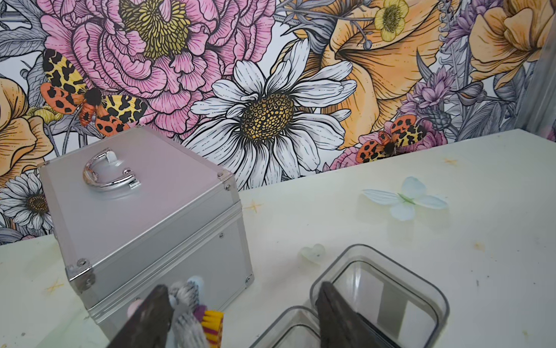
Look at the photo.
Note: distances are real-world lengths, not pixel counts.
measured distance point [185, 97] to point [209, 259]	10 inches
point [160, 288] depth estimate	3 inches
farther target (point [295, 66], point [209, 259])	point [295, 66]
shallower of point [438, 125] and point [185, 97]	point [185, 97]
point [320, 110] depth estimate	19 inches
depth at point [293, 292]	13 inches
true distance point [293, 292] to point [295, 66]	13 inches
